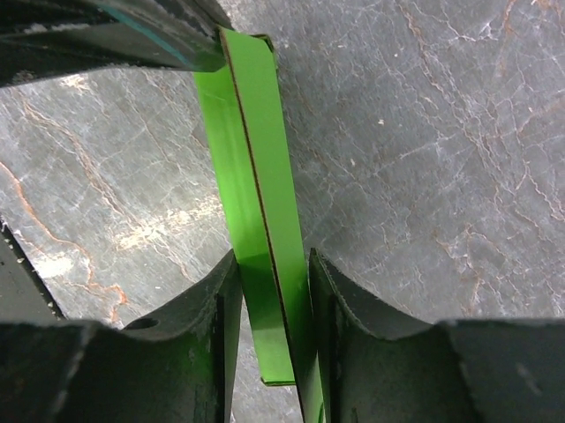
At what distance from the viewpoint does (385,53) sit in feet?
0.58

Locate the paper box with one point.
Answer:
(256,176)

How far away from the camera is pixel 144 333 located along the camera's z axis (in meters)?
0.06

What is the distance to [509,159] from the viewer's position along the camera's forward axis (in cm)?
19.5

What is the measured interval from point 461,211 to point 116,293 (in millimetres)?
214

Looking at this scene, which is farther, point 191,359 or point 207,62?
point 207,62

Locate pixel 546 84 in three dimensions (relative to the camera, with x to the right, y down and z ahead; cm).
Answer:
(14.2, -6.9, 18.3)

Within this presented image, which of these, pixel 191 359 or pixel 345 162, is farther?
pixel 345 162

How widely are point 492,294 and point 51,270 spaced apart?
275 mm

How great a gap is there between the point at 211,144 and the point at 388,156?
0.376 ft

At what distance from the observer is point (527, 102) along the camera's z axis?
18.6 cm

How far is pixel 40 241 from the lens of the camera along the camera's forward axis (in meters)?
0.20

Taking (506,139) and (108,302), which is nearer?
(506,139)

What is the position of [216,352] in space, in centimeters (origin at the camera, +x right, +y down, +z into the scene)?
(-1.7, 3.7, 9.0)

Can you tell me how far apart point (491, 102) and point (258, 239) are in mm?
154

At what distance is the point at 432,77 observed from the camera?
180 mm

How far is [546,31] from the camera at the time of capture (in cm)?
17.5

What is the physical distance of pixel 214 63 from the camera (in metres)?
0.09
